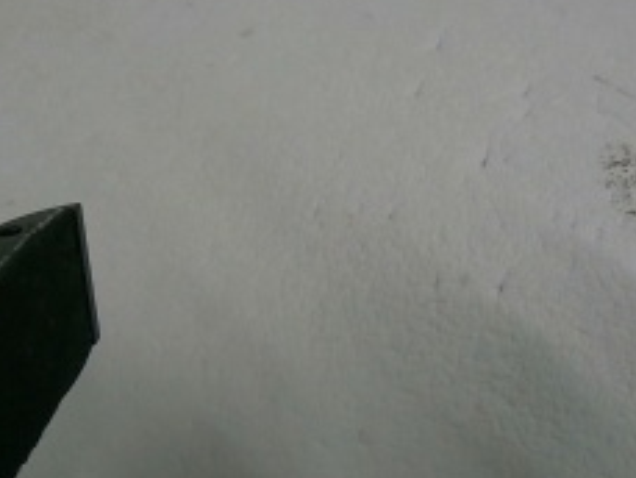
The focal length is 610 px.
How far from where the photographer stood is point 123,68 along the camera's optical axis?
0.172 m

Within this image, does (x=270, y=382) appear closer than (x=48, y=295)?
No

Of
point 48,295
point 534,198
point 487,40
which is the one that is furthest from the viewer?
point 487,40

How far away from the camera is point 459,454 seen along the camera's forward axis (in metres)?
0.115

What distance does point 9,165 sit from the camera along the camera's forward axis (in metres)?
0.155

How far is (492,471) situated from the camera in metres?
0.113

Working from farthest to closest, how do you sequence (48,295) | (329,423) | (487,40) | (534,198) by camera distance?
(487,40) > (534,198) > (329,423) > (48,295)

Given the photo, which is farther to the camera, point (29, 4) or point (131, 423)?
point (29, 4)

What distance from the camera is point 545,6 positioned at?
175mm

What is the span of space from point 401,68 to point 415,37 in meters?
0.013

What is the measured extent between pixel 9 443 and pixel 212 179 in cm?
8.9

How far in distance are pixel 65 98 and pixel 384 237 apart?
98 millimetres

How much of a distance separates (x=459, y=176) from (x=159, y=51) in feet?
0.310

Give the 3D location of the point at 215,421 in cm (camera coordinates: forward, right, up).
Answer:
(12.0, -2.0, -3.5)

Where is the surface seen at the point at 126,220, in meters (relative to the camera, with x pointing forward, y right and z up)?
(0.145, -0.046, 0.004)

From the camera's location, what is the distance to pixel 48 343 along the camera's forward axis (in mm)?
79

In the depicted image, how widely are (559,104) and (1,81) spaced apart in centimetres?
15.6

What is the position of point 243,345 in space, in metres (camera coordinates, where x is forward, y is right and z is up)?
(0.128, -0.016, -0.022)

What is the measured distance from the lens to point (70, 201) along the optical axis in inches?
5.85

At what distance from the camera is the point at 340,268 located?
136mm

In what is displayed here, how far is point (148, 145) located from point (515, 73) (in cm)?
10.0

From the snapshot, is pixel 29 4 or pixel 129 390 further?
pixel 29 4

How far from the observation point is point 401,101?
15.9cm
